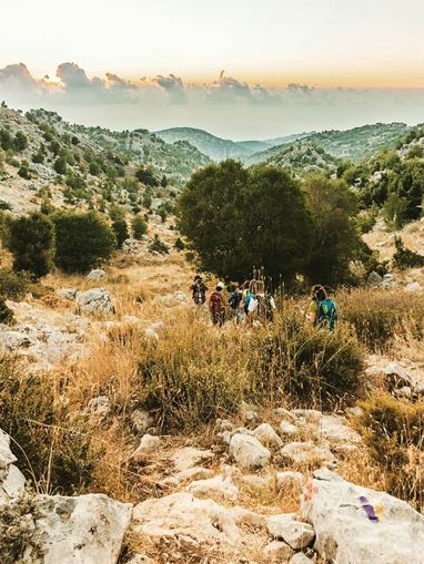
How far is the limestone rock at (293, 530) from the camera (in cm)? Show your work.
Opposite edges: (267, 518), (313, 544)
Actual span ≈ 33.6 cm
Span in the image = √((313 − 267)² + (544 − 518)²) = 53 px
Focal length ≈ 420 px
Distance from the camera = focal length × actual span ÷ span in the image = 420 × 33.6 ÷ 53 = 266.3 cm
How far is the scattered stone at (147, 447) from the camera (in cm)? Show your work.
Opposite edges: (154, 435), (138, 463)
Actual span ≈ 32.6 cm
Span in the image = √((154 − 138)² + (463 − 435)²) = 32 px
Distance from the camera = focal length × actual span ÷ span in the image = 420 × 32.6 ÷ 32 = 427.9 cm
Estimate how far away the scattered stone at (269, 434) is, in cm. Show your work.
Opposite edges: (258, 425), (279, 449)
Actual span ≈ 31.3 cm
Span in the image = √((279 − 258)² + (449 − 425)²) = 32 px
Distance from the camera = focal length × actual span ÷ span in the image = 420 × 31.3 ÷ 32 = 410.8 cm
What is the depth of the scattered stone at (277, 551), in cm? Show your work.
Opposite edges: (263, 551), (293, 551)
Actual span ≈ 18.3 cm
Span in the image = 293 − 263 = 30 px
Distance from the camera = focal length × actual span ÷ span in the image = 420 × 18.3 ÷ 30 = 256.2 cm
